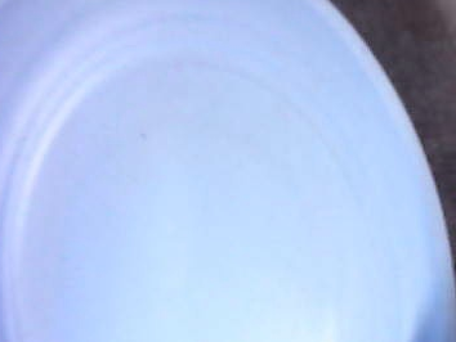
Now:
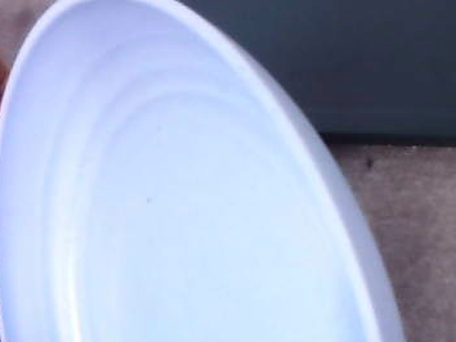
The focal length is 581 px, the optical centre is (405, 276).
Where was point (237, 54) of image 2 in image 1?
moved
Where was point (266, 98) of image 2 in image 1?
moved
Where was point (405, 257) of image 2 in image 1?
out of view
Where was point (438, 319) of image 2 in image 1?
out of view
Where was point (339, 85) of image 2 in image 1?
out of view
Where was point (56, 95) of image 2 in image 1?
out of view
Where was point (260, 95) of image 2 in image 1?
moved
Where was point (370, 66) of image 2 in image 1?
out of view
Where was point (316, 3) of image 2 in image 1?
out of view
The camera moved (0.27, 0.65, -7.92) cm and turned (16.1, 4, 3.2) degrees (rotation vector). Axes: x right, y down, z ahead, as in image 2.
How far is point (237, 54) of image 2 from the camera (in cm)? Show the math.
Match in image 1: it moved, so can't triangulate
Depth ≈ 10.1 cm
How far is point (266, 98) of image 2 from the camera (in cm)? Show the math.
Match in image 1: it moved, so can't triangulate
Depth ≈ 9.7 cm
